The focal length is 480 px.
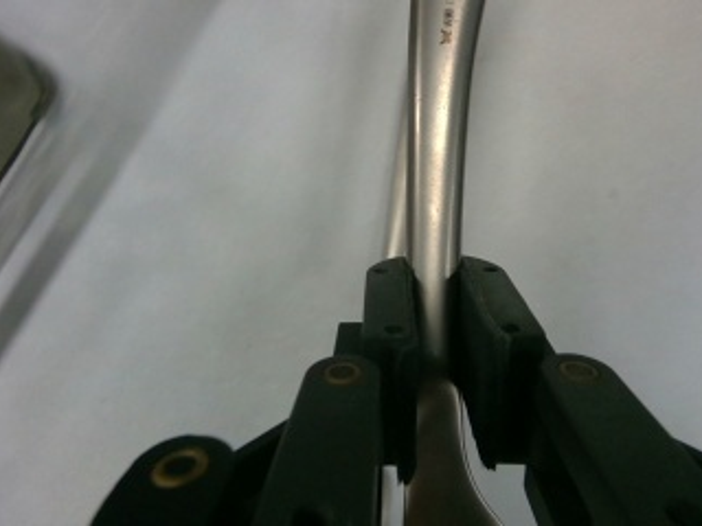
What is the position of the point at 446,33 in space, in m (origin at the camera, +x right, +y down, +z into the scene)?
(0.018, -0.043, 0.087)

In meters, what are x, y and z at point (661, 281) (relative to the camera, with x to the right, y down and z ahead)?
(0.094, 0.006, 0.136)

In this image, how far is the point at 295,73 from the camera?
14.1cm

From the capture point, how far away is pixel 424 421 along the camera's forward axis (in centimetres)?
8.6

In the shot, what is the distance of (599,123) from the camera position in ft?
0.45

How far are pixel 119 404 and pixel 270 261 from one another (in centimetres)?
5.9

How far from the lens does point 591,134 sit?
13.7 centimetres

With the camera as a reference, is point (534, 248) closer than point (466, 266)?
No

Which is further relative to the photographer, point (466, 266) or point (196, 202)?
point (196, 202)

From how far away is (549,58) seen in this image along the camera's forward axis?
13.8 centimetres

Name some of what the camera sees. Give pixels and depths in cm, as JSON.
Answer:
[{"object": "metal knife", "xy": [433, 165], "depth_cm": 8.7}]

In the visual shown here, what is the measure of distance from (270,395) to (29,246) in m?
0.08

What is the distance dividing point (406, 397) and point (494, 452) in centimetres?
1.6

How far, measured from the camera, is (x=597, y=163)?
0.14 meters

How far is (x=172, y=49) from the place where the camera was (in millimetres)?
143

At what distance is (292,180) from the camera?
0.14 m
